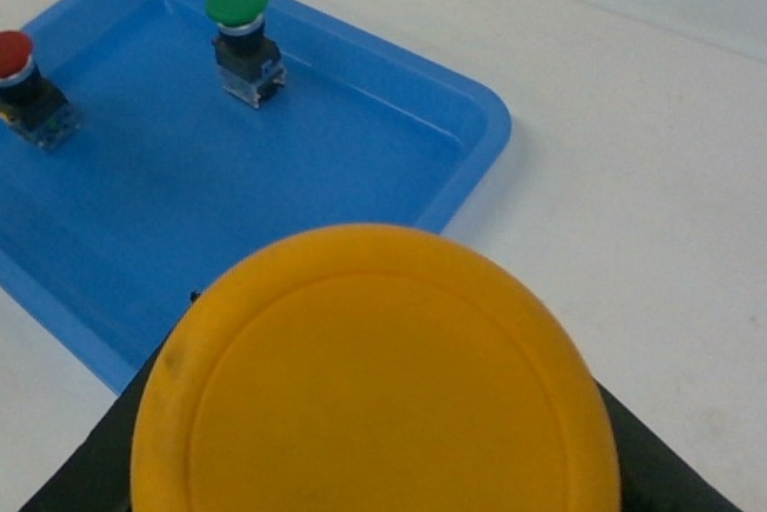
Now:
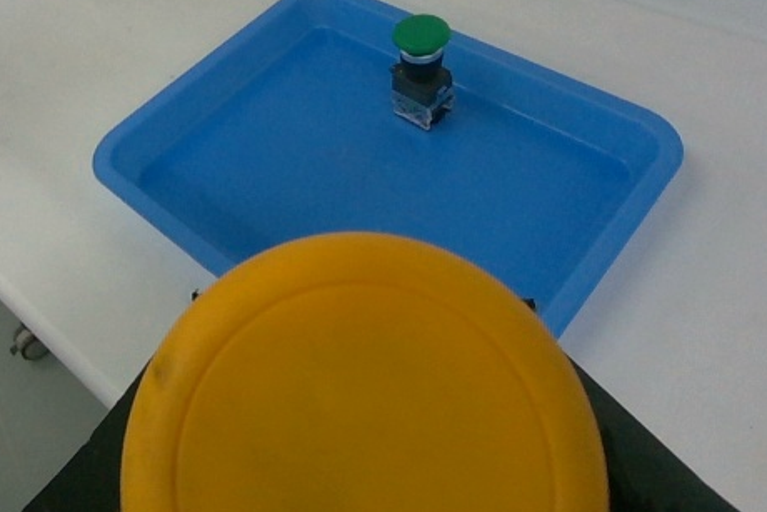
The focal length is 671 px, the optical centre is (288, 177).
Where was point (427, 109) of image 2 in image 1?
[252, 85]
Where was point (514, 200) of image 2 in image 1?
[339, 184]
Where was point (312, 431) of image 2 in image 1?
moved
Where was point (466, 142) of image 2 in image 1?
[296, 120]
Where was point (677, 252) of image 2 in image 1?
[501, 236]
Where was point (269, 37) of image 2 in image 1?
[96, 6]
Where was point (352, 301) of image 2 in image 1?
moved
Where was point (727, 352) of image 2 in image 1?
hidden
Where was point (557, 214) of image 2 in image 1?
[383, 197]
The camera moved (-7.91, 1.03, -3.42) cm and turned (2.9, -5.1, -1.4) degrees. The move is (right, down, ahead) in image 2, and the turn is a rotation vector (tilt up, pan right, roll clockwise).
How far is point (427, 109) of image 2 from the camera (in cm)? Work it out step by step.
Same point in image 1: (252, 85)
Lens distortion: small
Corrected for the turn = (252, 85) rotated by (-2.9, 5.1, 1.4) degrees = (314, 119)
Disparity in x = 314 - 427 = -113 px
Pixels from centre = 314 - 288 = 26 px
Depth = (focal length · move right - pixels from centre · move ahead) / disparity = (671 · (-7.91) - 26 · (-3.42)) / (-113) = (-5307.61 - (-88.92)) / (-113) = -5218.69 / (-113) = 46.2 cm
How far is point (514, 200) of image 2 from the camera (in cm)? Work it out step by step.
Same point in image 1: (339, 184)
Lens distortion: small
Corrected for the turn = (339, 184) rotated by (-2.9, 5.1, 1.4) degrees = (399, 220)
Disparity in x = 399 - 514 = -115 px
Pixels from centre = 399 - 288 = 111 px
Depth = (focal length · move right - pixels from centre · move ahead) / disparity = (671 · (-7.91) - 111 · (-3.42)) / (-115) = (-5307.61 - (-379.62)) / (-115) = -4927.99 / (-115) = 42.9 cm
